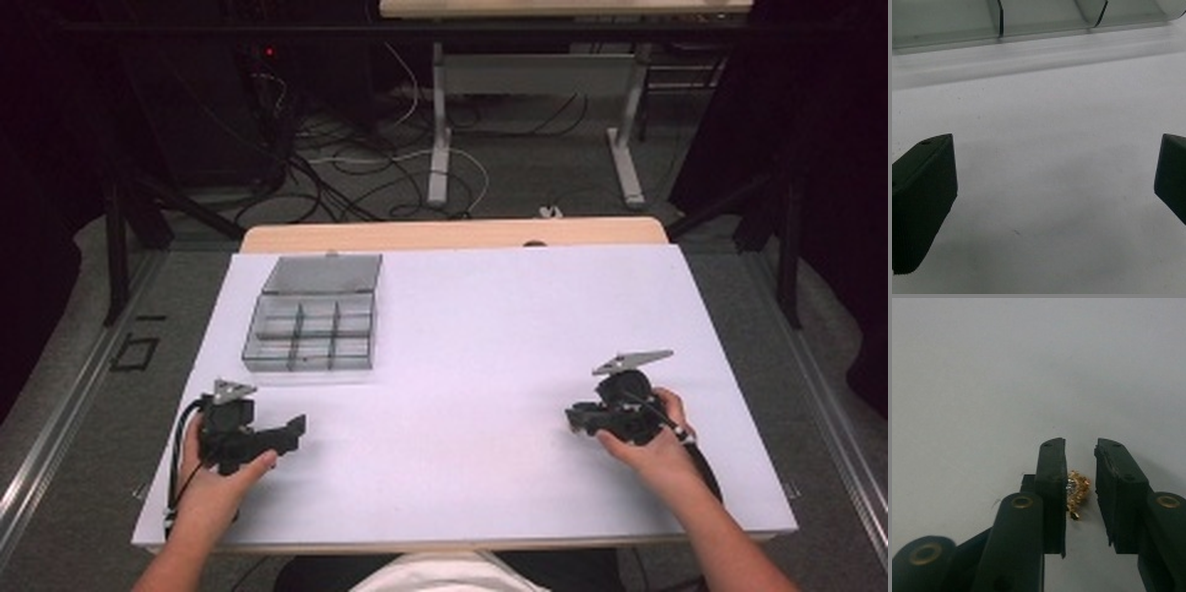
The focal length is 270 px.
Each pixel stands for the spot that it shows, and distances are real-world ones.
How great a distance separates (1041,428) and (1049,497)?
7.3 cm

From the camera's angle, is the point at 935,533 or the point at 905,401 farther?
the point at 905,401

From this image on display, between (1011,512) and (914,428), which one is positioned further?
(914,428)

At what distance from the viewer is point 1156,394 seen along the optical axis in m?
0.136

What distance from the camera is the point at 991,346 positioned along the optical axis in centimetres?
17.3

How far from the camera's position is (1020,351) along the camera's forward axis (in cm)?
16.6

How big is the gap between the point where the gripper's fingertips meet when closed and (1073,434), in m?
0.029

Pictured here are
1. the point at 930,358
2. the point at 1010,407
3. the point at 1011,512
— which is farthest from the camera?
the point at 930,358

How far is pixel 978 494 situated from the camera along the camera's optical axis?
0.138 metres

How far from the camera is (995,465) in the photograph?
0.465ft

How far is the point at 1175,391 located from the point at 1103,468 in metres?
0.077

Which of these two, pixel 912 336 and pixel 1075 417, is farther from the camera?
pixel 912 336

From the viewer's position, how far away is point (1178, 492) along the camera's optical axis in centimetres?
11.7

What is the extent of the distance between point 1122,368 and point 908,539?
144 millimetres

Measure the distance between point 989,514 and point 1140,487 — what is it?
8.4 centimetres

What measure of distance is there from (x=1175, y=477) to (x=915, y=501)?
131 mm

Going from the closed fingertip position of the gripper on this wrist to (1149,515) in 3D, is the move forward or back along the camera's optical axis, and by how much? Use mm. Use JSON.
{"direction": "back", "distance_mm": 47}

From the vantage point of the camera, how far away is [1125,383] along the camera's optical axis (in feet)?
0.468

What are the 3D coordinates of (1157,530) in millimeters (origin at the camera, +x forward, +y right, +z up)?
(59, 27, -20)

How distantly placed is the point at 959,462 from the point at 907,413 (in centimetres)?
5.2

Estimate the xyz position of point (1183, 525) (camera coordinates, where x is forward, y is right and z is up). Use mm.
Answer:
(58, 33, -18)

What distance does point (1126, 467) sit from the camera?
0.079m

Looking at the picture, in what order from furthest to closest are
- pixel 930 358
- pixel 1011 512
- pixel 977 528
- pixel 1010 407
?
pixel 930 358 → pixel 1010 407 → pixel 977 528 → pixel 1011 512

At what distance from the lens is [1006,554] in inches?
2.10

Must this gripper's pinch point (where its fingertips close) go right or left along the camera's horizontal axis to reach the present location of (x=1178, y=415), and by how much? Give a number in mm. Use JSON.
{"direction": "right", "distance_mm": 54}

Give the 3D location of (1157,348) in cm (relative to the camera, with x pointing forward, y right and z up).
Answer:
(14.6, 6.7, 5.4)

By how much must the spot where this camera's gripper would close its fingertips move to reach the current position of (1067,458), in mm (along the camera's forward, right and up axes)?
(23, -2, 0)
